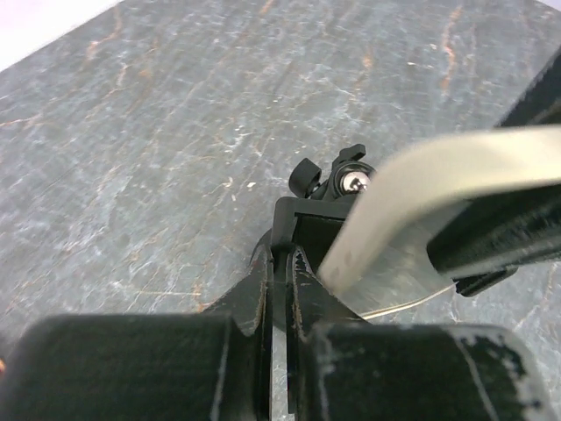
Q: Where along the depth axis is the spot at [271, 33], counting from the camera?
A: That's 46.1 centimetres.
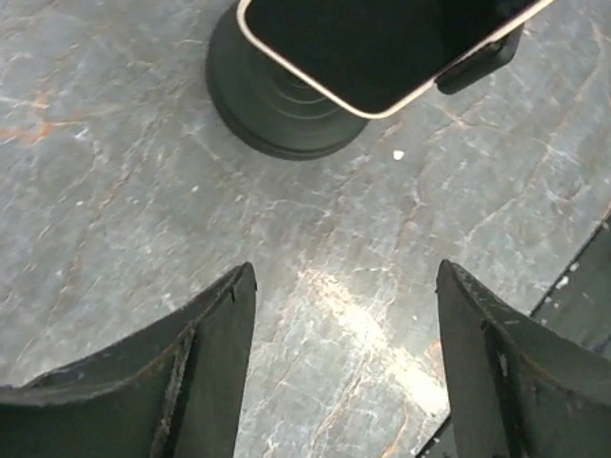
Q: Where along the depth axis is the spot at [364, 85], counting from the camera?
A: That's 21.7 centimetres.
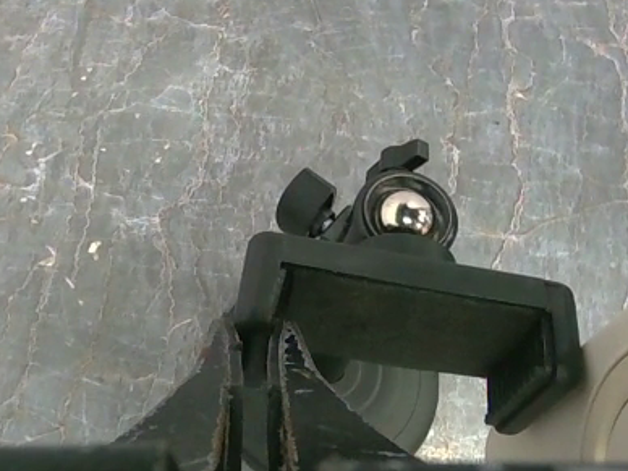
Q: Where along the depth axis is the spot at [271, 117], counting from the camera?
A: That's 38.6 centimetres.
